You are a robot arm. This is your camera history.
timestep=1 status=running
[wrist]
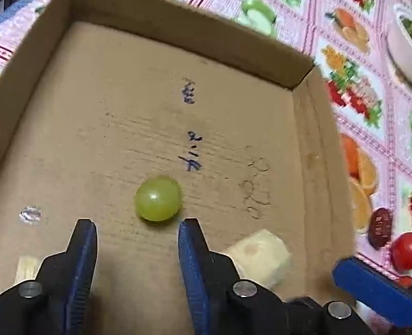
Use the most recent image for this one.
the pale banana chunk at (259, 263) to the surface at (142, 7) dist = 182 millimeters.
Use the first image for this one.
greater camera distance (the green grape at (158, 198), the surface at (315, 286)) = The surface at (315, 286).
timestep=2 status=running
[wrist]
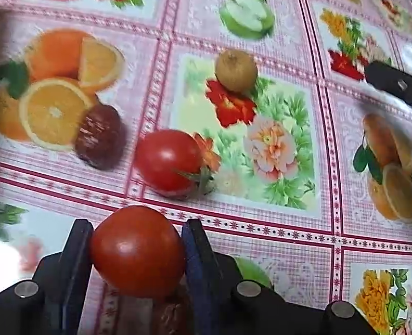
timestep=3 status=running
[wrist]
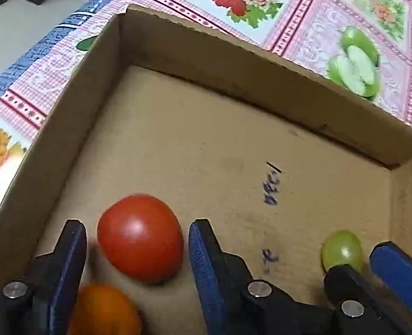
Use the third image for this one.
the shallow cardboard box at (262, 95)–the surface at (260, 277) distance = 96 millimeters.
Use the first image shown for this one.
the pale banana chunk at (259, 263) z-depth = 149 millimeters.
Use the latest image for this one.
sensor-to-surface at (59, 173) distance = 132 millimeters.
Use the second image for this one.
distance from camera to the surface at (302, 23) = 258 millimeters.
